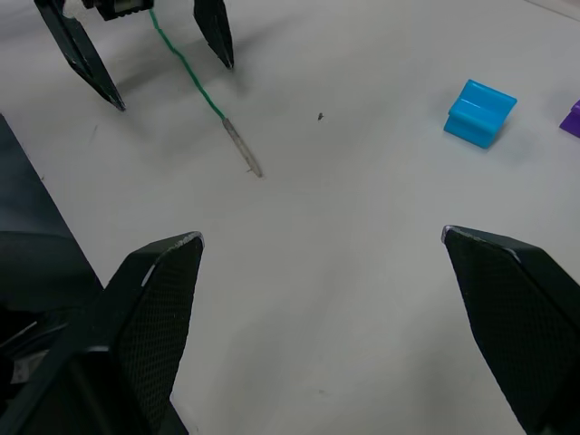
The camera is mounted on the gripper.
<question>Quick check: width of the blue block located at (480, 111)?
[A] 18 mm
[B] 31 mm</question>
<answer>B</answer>
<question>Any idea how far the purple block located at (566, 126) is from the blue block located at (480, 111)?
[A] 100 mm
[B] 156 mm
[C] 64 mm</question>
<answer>C</answer>
